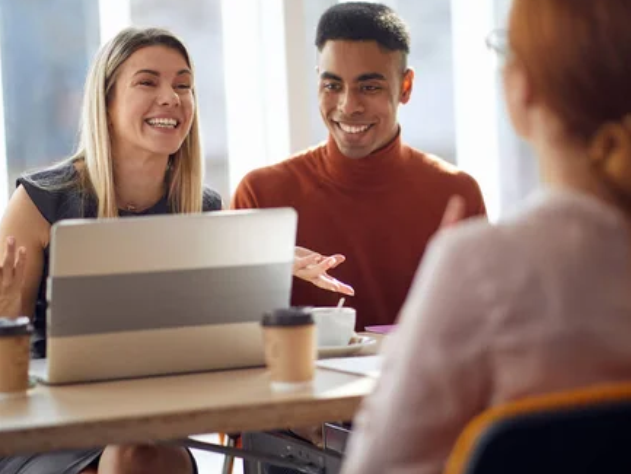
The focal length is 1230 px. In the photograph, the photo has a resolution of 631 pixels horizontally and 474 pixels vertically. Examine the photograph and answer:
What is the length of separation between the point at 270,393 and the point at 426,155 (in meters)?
1.68

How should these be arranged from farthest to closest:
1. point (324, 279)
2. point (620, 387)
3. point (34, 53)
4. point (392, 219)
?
point (34, 53), point (392, 219), point (324, 279), point (620, 387)

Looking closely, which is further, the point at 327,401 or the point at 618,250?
the point at 327,401

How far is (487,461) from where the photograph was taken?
1026 millimetres

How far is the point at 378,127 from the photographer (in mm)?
3169

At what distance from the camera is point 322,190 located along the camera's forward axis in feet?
10.1

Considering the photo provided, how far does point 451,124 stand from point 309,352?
3309 millimetres

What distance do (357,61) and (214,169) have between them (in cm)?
151

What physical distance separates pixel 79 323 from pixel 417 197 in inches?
59.7

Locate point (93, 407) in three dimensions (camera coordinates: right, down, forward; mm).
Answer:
(-285, 219, 1587)

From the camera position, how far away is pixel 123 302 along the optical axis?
69.4 inches

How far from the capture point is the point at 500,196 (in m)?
4.92

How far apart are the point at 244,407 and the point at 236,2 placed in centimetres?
317

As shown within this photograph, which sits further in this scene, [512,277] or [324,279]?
[324,279]

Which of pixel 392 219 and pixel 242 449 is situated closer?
pixel 242 449

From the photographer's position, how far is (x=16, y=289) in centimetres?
215

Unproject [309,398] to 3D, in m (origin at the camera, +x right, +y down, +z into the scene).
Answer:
(-0.01, 0.21, 1.60)

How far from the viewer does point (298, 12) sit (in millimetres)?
4487

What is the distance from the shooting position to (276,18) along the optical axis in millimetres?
4507

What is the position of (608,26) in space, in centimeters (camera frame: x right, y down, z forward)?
(29, -21, 122)

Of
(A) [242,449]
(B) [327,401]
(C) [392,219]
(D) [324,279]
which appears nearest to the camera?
(B) [327,401]

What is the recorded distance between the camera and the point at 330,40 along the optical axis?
126 inches

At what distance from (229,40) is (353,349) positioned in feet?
8.86
